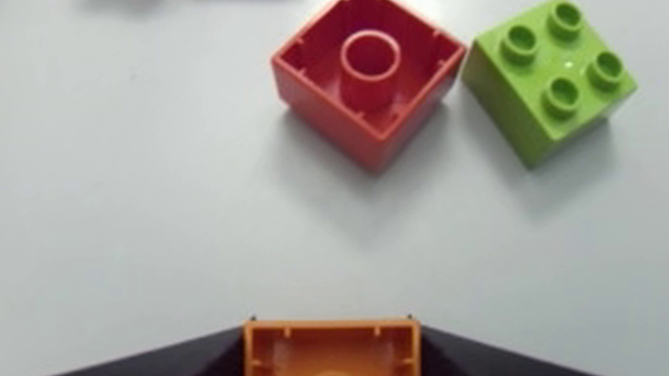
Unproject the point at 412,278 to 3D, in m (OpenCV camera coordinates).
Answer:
(0.018, 0.021, 0.124)

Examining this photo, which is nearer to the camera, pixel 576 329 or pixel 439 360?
pixel 439 360

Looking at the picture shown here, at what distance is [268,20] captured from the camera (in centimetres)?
14.7

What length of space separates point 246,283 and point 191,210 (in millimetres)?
23

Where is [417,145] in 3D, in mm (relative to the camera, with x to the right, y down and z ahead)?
(21, -10, 134)

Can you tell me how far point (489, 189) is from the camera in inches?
5.14

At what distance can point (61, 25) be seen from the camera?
0.488 feet

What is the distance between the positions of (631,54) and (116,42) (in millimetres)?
152

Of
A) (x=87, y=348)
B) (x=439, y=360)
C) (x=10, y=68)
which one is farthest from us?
(x=10, y=68)

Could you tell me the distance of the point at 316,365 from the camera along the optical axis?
9.9 cm

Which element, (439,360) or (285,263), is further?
(285,263)

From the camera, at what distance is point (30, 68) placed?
0.144 metres

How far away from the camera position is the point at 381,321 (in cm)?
9.9

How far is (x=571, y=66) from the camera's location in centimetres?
12.1

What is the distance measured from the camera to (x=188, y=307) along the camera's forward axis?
122 millimetres

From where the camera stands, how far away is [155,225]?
5.06 inches

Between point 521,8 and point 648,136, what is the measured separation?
0.171ft

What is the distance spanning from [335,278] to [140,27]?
91 millimetres

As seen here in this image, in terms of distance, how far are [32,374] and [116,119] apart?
0.232 ft

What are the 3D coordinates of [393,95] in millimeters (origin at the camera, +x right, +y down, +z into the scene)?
(14, -21, 124)

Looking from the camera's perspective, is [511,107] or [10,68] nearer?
[511,107]

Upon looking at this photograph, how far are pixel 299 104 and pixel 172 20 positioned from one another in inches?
2.07

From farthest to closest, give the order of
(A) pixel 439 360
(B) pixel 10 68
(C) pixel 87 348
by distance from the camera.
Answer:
(B) pixel 10 68
(C) pixel 87 348
(A) pixel 439 360
